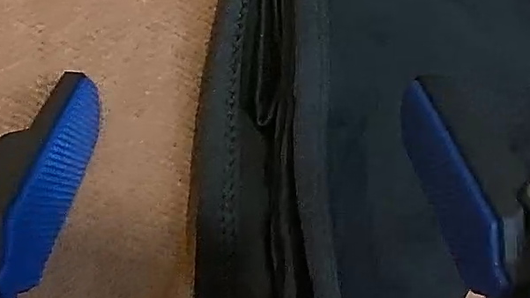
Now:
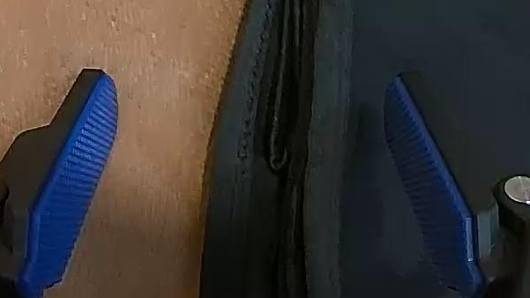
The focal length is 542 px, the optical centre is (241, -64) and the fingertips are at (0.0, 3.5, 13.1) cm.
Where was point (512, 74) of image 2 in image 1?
[481, 45]
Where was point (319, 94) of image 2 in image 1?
[300, 54]
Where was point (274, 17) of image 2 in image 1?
out of view
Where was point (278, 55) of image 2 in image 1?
[258, 17]
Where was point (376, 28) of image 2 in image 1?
out of view
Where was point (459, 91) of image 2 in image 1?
[432, 59]
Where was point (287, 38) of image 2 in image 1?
[265, 1]
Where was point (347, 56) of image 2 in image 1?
[325, 19]
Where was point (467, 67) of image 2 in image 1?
[437, 37]
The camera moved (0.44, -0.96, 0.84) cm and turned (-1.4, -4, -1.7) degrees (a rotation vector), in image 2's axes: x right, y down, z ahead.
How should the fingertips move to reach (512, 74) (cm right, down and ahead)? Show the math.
In image 1: (481, 45)
Lens distortion: too large to triangulate
Depth ≈ 16.4 cm
Right of the camera ≈ 9.2 cm
Down from the camera ≈ 4.7 cm
Offset = (right, down, depth) − fingertips = (9.2, 4.7, 16.4) − (0.0, 3.5, 13.1) = (9.2, 1.2, 3.3) cm
If I closed now, would that point be between the fingertips? no
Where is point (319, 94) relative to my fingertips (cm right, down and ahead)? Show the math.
In image 1: (300, 54)
Lens distortion: small
Corrected for the turn = (300, 54) rotated by (1.4, 4, 1.7) degrees = (335, 44)
Shift in y = 44 − 94 = -50 px
Pixels from centre = 44 − (-64) = 108 px
Depth = (focal length × move down − pixels from centre × move ahead) ÷ shift = (542 × (-0.96) − 108 × 0.84) ÷ (-50) = (-520.32 − 90.72) ÷ (-50) = -611.04 ÷ (-50) = 12.2 cm
Right of the camera ≈ 1.8 cm
Down from the camera ≈ 3.7 cm
Offset = (right, down, depth) − fingertips = (1.8, 3.7, 12.2) − (0.0, 3.5, 13.1) = (1.8, 0.2, -0.9) cm
If I closed now, would that point be between the fingertips? yes
